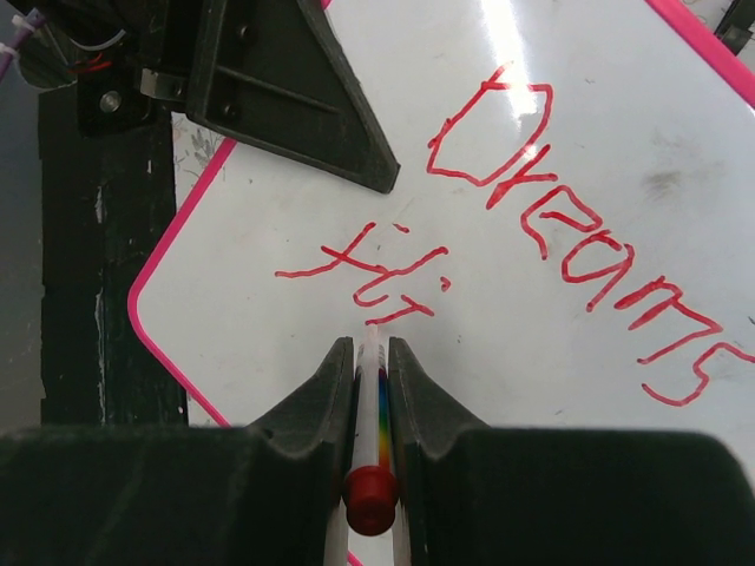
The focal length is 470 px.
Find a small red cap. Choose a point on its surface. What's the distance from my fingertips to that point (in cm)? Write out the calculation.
Where the fingertips would meet: pixel (373, 348), depth ≈ 14.9 cm
Small red cap: pixel (371, 488), depth ≈ 7.9 cm
Forward = object depth − fingertip depth = 7.9 − 14.9 = -7.0 cm
Right of the fingertips ≈ 0.0 cm
Down from the fingertips ≈ 1.5 cm
Total distance = √(forward² + right² + down²) = √((-7.0)² + 0.0² + 1.5²) = 7.2 cm
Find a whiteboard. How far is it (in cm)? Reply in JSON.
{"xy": [628, 135], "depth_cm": 15.6}
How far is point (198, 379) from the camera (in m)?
0.251
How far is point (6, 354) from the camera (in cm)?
36.7
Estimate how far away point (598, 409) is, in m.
0.185
